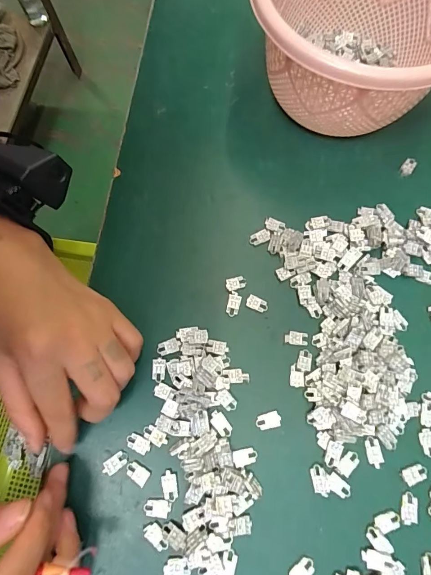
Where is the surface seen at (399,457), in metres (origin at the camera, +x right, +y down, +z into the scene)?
(0.107, 0.099, 0.222)

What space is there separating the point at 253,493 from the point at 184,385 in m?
0.07

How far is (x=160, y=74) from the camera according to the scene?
0.957ft

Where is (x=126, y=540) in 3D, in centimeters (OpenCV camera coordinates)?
(-5.1, 14.3, 21.1)

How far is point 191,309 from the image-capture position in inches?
9.60

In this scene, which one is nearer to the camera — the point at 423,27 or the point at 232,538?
the point at 232,538

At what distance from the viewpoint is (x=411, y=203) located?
26.6 centimetres

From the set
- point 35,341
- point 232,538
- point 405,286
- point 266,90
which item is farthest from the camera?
point 266,90

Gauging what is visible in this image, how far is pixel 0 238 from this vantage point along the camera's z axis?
0.708ft

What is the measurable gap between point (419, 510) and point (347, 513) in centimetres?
4.1

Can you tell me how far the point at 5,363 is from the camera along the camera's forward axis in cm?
19.6

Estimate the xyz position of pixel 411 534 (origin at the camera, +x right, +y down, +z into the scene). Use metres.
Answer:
(0.108, 0.137, 0.212)

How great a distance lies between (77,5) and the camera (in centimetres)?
126.6

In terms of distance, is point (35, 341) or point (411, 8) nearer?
point (35, 341)

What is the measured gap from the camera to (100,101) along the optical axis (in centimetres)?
121.1

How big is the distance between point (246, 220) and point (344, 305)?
8.9 centimetres

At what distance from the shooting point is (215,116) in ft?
0.93

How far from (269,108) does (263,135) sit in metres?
0.03

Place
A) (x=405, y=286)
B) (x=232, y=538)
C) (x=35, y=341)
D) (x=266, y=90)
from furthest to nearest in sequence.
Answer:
(x=266, y=90), (x=405, y=286), (x=232, y=538), (x=35, y=341)

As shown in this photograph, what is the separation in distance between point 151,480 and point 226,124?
258mm

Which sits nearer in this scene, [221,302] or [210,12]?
[221,302]

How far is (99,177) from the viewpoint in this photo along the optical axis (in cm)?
118.5

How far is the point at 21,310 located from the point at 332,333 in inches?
7.31
